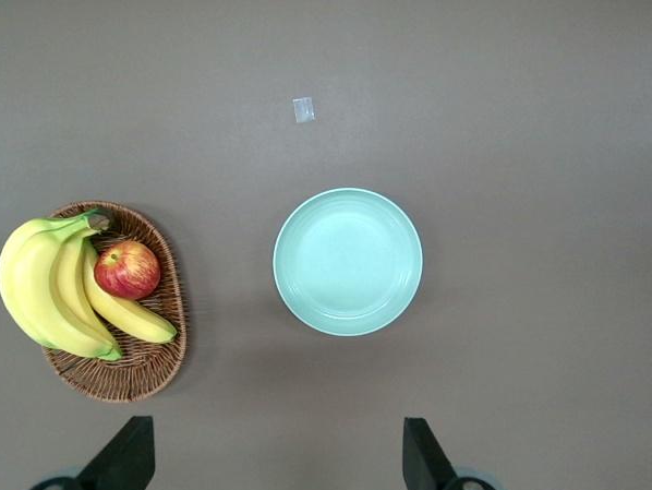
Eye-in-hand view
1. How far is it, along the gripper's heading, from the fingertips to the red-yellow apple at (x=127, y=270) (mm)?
about 361 mm
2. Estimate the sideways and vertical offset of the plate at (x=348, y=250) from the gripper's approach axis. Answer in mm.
right by 66 mm; up by 48 mm
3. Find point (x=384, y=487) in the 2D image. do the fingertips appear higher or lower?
higher
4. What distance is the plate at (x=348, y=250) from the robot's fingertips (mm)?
about 426 mm
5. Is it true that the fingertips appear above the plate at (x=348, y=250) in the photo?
no
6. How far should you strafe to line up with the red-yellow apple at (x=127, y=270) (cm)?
left by 21.3 cm
